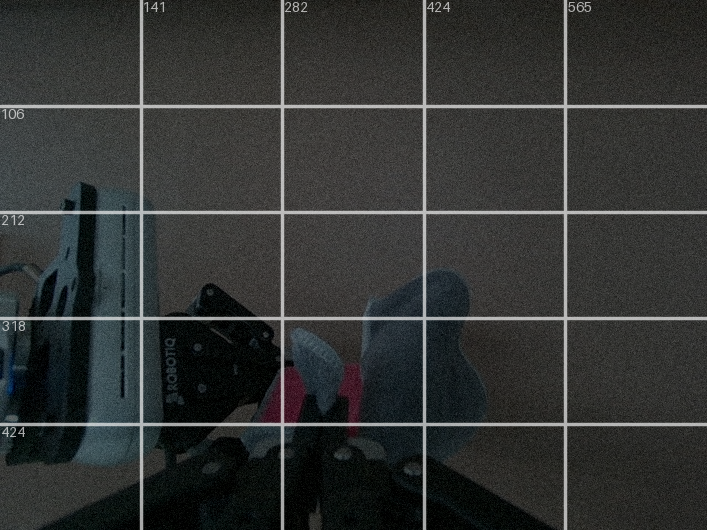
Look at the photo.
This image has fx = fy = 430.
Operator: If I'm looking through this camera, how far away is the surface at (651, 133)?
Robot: 17.3 inches or so.
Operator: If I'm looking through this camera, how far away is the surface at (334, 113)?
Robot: Close to 21.4 inches.
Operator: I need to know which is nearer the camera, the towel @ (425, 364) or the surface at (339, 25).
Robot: Pretty sure it's the towel @ (425, 364).
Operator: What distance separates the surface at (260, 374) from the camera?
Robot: Maybe 10.9 inches.
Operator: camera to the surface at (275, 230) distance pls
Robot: I'd say 22.0 inches.
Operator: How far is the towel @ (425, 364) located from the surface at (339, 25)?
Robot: 20.0 inches
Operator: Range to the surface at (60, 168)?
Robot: 26.5 inches, roughly.
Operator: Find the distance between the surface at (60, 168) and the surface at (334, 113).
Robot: Straight line: 18.3 inches.
